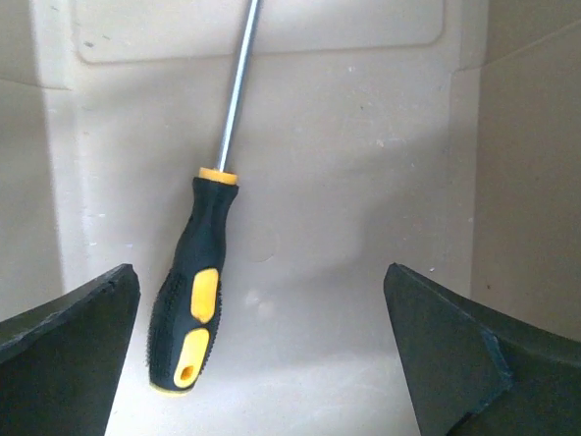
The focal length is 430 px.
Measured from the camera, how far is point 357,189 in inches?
7.67

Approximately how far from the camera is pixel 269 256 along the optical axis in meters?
0.20

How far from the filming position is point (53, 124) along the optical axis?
190mm

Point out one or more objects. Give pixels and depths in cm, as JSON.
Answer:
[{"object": "screwdriver", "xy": [191, 287], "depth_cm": 18.1}, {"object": "tan bin", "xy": [360, 208], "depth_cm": 19.6}]

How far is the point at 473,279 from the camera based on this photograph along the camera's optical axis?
0.19 metres

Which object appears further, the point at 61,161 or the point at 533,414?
the point at 61,161

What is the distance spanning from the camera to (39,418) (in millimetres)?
80

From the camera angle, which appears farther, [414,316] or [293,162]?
[293,162]

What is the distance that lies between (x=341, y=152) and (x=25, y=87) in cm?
14.0

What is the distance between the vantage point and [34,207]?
0.18 metres

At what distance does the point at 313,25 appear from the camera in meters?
0.18

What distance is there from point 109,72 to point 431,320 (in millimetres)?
172

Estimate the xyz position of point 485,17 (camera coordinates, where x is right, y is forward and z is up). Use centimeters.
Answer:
(7.9, 17.7, 8.2)

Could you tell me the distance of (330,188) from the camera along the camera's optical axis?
19.5cm

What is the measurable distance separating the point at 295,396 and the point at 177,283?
8.5 centimetres

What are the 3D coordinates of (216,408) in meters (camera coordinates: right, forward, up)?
(-0.038, 0.214, -0.098)

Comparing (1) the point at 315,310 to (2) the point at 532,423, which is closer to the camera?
(2) the point at 532,423

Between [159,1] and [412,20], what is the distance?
0.364ft
